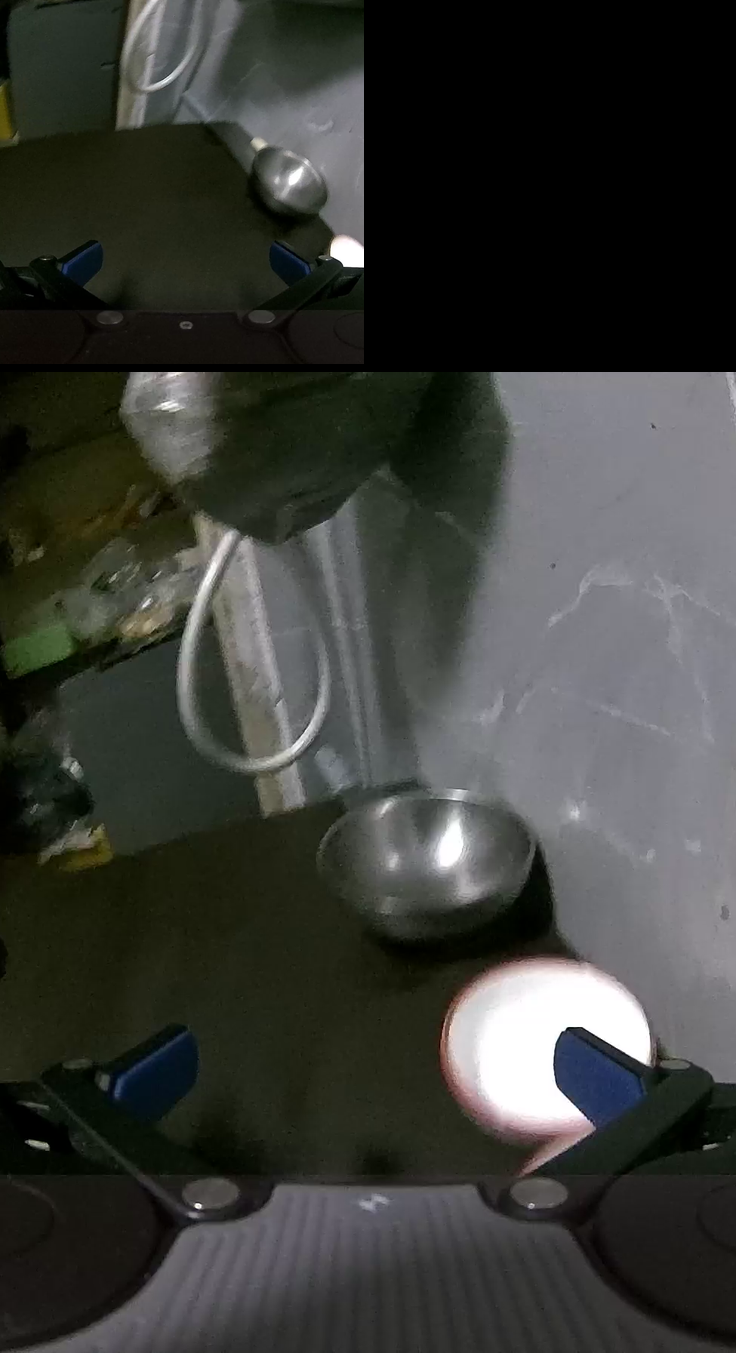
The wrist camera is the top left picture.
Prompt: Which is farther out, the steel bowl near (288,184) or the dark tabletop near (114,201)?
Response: the steel bowl

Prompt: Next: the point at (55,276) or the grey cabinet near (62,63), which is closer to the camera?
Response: the point at (55,276)

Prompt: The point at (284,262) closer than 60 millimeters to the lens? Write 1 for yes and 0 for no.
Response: 0

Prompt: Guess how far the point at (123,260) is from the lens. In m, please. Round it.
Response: 0.26 meters

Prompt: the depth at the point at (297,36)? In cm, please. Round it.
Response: 34 centimeters

